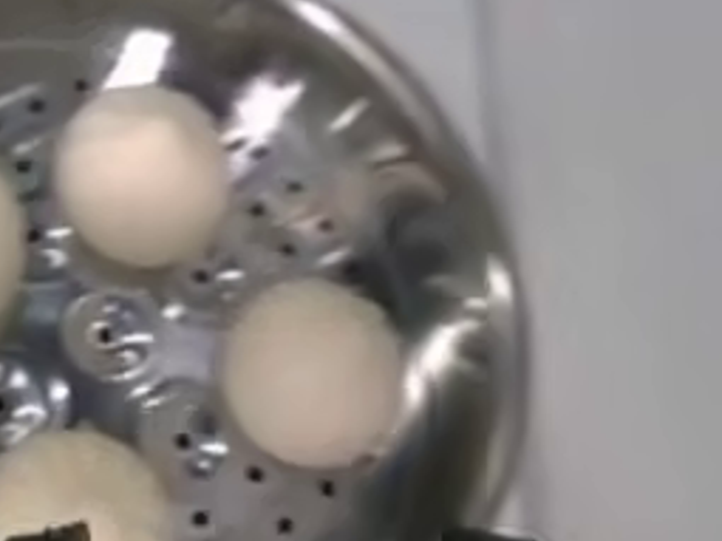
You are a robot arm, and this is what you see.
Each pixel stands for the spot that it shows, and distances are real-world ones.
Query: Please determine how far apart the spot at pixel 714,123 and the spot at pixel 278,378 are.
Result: 30.3 centimeters
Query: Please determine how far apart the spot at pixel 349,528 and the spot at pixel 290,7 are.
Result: 21.4 centimeters
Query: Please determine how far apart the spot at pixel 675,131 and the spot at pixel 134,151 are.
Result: 32.9 centimeters
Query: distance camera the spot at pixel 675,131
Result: 55.3 centimeters
